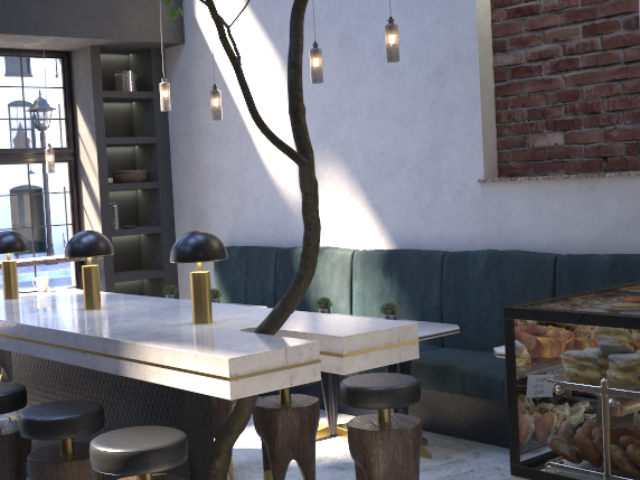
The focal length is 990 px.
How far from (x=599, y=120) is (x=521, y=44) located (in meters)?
0.76

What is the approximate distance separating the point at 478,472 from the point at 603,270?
4.57ft

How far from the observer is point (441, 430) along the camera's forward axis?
6419mm

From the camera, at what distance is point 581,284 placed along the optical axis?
601 cm

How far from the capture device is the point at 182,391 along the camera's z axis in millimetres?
4487

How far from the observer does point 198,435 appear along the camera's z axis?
4538 mm

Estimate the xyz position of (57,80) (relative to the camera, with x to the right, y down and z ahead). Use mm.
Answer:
(-2433, -1485, 9054)

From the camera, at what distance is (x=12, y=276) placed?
5904mm

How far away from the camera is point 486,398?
595cm

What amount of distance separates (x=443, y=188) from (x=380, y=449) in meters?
2.89

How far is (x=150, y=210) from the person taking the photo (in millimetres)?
9489

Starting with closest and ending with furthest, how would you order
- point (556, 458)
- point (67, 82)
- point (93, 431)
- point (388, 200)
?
point (556, 458) → point (93, 431) → point (388, 200) → point (67, 82)

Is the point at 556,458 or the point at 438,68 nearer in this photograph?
the point at 556,458

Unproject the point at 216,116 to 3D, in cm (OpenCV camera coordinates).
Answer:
(-76, -90, 722)

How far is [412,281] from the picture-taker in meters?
7.00

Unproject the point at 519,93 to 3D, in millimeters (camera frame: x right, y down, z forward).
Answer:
(1304, -961, 6609)

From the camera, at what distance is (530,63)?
6535 millimetres

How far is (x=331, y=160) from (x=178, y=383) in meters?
4.23

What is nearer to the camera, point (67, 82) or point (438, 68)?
point (438, 68)

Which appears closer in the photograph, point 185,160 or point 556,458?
point 556,458

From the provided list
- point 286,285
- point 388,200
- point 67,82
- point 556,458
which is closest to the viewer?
point 556,458

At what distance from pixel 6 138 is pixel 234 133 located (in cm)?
206

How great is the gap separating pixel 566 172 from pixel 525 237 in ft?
1.59
